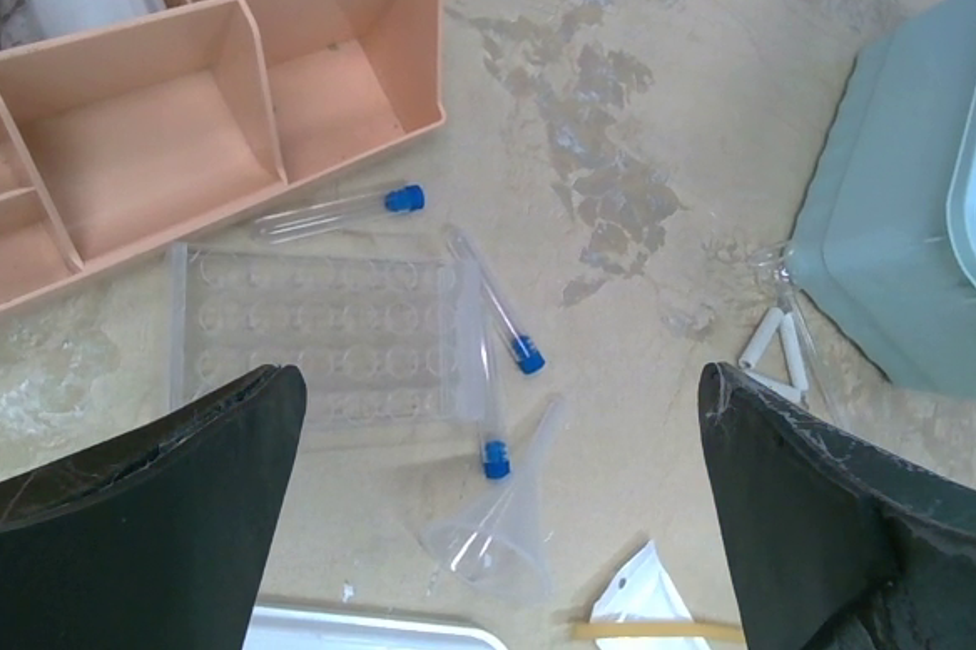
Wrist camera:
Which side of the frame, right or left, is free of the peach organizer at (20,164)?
right
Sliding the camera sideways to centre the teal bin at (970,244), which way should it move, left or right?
right
